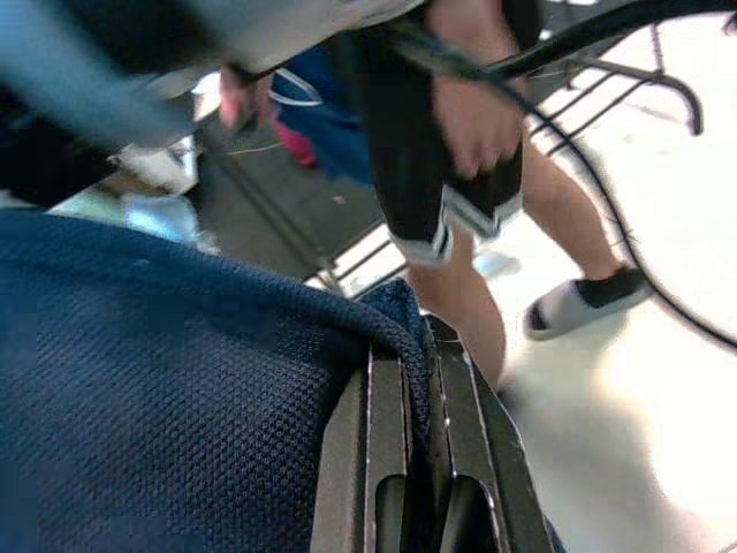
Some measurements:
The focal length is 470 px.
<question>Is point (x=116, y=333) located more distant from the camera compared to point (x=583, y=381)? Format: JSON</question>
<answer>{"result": false}</answer>
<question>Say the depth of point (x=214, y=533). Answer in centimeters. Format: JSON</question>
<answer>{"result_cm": 8.2}</answer>
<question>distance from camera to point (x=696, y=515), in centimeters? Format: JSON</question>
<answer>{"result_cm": 72.4}</answer>
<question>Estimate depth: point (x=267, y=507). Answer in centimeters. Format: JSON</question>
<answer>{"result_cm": 8.2}</answer>
